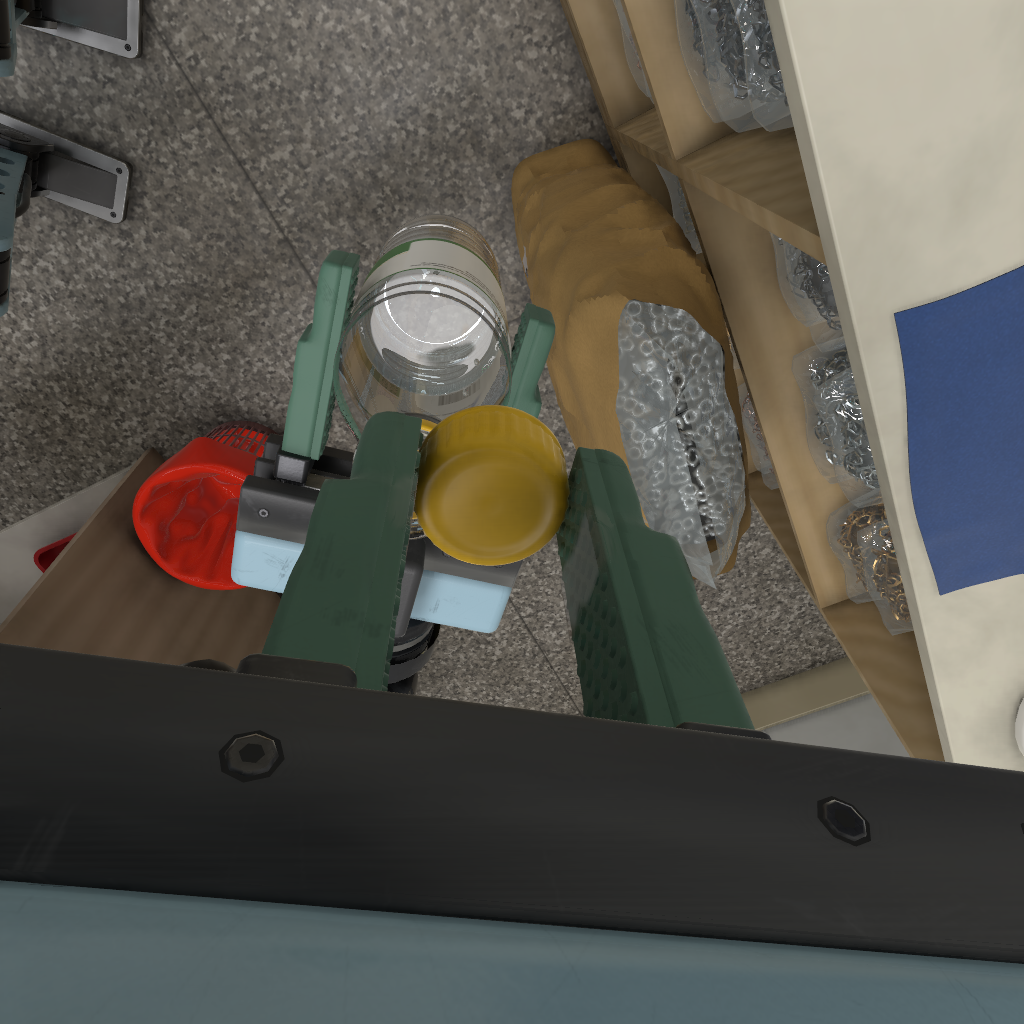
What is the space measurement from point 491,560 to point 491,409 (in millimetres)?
31

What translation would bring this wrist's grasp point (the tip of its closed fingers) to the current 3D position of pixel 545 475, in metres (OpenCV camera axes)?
(0.011, 0.001, -0.013)

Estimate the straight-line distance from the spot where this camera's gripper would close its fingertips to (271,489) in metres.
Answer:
0.148

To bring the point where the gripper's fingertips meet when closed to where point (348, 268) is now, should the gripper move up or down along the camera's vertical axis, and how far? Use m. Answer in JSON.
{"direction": "up", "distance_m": 0.073}

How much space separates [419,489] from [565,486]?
2.8 centimetres

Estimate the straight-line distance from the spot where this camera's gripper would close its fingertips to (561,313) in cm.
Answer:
55.9

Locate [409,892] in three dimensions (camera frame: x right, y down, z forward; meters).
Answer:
(-0.007, 0.026, 0.051)

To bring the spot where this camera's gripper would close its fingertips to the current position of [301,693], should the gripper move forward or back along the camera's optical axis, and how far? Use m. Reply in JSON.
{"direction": "back", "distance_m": 0.089}

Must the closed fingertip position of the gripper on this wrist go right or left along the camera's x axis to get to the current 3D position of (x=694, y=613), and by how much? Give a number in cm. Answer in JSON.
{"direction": "right", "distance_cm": 3.1}

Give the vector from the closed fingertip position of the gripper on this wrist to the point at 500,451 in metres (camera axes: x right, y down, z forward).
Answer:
(0.002, -0.003, -0.016)

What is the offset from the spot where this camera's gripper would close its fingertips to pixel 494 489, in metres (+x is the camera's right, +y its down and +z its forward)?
(0.001, 0.004, -0.011)

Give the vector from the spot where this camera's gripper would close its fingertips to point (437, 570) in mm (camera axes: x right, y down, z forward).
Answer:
(-26, 31, 142)

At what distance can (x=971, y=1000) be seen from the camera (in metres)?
0.052

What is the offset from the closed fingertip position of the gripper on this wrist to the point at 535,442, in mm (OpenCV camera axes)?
(9, -5, -14)

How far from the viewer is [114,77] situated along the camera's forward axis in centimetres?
104.0

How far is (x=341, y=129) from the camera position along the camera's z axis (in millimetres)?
1087

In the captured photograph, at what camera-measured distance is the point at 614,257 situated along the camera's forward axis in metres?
0.657

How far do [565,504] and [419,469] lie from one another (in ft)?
0.096

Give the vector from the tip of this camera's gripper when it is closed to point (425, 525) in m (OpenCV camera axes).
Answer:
(-0.013, 0.011, -0.008)

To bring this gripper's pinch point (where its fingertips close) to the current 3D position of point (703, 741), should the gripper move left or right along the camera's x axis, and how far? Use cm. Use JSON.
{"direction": "right", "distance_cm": 2.2}
